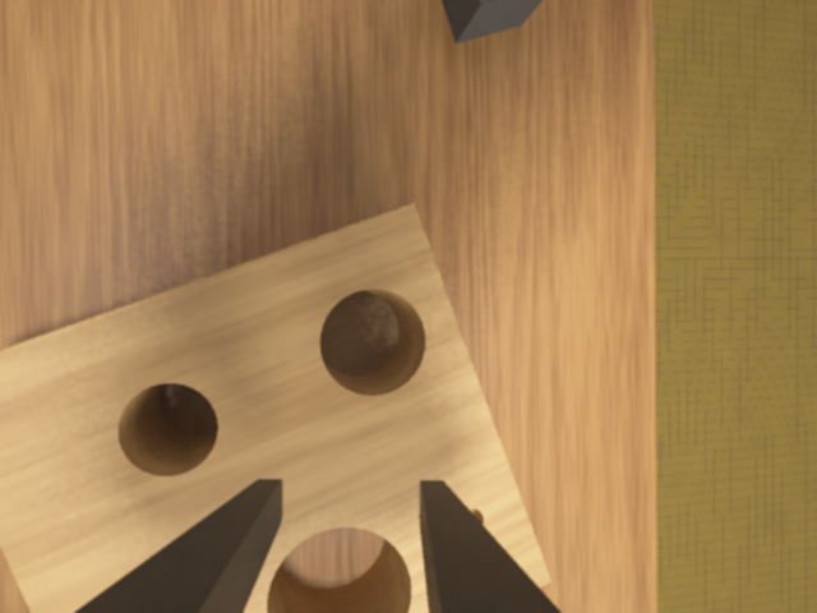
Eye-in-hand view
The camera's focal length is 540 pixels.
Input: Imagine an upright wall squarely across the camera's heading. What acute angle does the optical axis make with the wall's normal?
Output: 78 deg
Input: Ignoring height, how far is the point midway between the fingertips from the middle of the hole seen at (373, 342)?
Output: 4.2 cm
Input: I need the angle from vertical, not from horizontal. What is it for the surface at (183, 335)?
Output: 90 deg
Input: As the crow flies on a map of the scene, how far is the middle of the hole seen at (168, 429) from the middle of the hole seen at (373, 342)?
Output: 6.6 cm
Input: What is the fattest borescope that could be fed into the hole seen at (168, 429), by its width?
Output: 2.8 cm
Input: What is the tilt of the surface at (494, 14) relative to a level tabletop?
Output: 90 deg
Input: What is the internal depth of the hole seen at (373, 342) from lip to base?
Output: 4.6 cm
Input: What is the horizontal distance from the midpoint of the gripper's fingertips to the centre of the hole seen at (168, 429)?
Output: 5.4 cm
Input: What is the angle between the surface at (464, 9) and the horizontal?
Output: 90 deg
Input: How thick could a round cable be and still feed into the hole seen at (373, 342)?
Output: 3.4 cm
